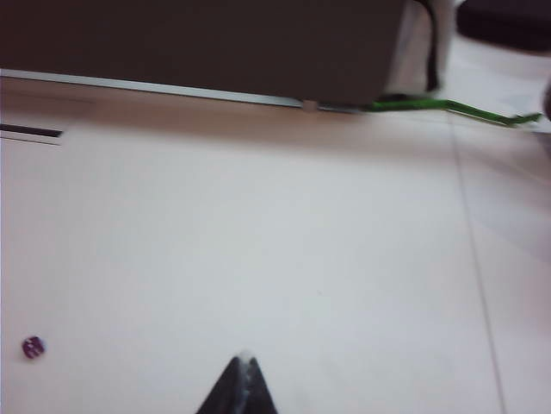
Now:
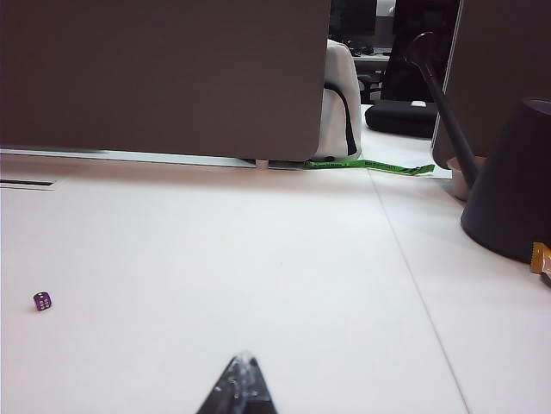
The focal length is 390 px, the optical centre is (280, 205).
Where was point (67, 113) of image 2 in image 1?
[71, 34]
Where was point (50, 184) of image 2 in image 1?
[57, 133]
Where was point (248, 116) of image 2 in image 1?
[294, 43]
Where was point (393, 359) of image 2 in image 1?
out of view
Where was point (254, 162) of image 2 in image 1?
[300, 101]
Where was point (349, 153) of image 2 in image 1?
[427, 88]
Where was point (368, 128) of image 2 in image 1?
[459, 33]
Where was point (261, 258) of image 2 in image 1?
[296, 281]
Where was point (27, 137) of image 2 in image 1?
[32, 62]
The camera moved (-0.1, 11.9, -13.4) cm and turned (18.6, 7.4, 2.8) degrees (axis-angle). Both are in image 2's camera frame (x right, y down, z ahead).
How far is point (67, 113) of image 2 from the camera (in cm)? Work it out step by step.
Match in image 1: (71, 34)
Lens distortion: small
With the camera's turn undone = (71, 34) rotated by (-18.6, -7.4, -2.8) degrees = (16, 174)
Parallax in y = 174 - 113 = 61 px
Pixels from centre = 174 - 205 = -31 px
Depth = (focal length × move down - pixels from centre × move ahead) / parallax = (390 × 11.9 - (-31) × (-13.4)) / 61 = (4641 - 415.4) / 61 = 4225.6 / 61 = 69.3 cm
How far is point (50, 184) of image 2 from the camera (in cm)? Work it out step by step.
Match in image 1: (57, 133)
Lens distortion: small
With the camera's turn undone = (57, 133) rotated by (-18.6, -7.4, -2.8) degrees = (-15, 274)
Parallax in y = 274 - 184 = 90 px
Pixels from centre = 274 - 205 = 69 px
Depth = (focal length × move down - pixels from centre × move ahead) / parallax = (390 × 11.9 - 69 × (-13.4)) / 90 = (4641 - (-924.6)) / 90 = 5565.6 / 90 = 61.8 cm
